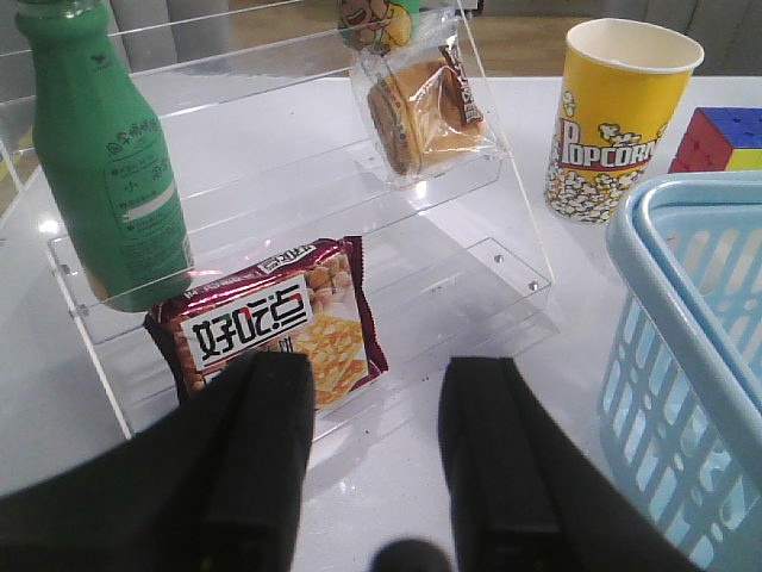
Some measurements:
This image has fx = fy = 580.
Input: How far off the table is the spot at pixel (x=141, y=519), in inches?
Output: 12.4 inches
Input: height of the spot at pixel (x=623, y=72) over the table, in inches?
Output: 6.7 inches
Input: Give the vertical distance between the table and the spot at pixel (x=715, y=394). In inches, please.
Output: 7.1 inches
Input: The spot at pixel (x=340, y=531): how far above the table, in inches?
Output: 0.0 inches
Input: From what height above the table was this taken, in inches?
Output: 14.9 inches
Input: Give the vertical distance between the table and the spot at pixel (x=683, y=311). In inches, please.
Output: 7.3 inches
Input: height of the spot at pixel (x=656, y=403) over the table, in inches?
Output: 4.0 inches
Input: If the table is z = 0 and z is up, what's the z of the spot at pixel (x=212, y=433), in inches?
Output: 11.9 inches
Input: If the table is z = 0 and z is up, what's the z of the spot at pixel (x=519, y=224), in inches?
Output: 0.0 inches
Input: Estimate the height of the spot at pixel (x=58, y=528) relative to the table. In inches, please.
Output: 12.4 inches
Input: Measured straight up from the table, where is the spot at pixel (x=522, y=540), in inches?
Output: 12.0 inches
